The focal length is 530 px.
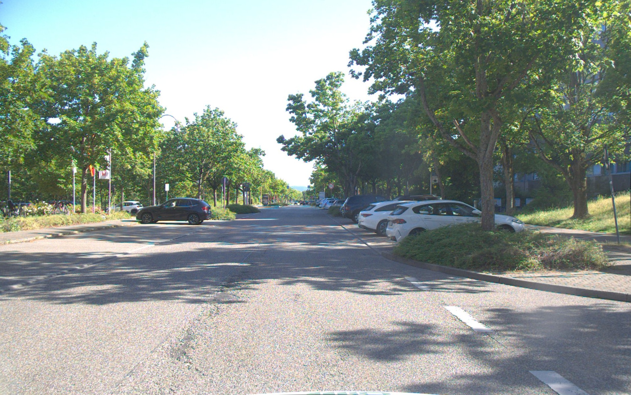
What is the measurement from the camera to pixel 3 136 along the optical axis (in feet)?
68.8

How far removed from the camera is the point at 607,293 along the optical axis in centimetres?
891

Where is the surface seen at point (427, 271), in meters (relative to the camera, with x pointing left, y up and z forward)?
(-2.40, -1.65, 11.95)

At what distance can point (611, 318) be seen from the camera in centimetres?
721

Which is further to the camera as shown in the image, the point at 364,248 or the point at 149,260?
the point at 364,248

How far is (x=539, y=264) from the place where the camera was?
37.0ft

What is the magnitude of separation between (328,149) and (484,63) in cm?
4174

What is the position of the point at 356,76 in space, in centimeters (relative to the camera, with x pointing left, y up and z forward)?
(-103, 327, 1545)

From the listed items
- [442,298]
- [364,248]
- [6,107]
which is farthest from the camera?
[6,107]

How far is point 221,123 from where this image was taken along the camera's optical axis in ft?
198

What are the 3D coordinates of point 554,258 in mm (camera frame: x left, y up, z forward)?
(-5053, -1322, 11464)

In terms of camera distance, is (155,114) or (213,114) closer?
(155,114)

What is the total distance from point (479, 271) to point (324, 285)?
12.0 feet

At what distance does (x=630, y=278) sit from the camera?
1002 centimetres

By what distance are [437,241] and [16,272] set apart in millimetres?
9769

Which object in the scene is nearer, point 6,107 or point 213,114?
point 6,107

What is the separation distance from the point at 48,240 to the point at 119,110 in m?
8.65

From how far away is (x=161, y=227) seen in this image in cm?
2900

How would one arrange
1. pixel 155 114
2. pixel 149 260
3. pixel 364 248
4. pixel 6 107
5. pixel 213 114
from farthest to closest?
pixel 213 114 > pixel 155 114 > pixel 6 107 > pixel 364 248 > pixel 149 260

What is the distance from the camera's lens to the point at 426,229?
586 inches

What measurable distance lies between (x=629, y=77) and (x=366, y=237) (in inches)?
438

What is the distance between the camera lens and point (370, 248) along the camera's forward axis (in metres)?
17.8

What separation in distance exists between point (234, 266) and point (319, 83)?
38430 mm
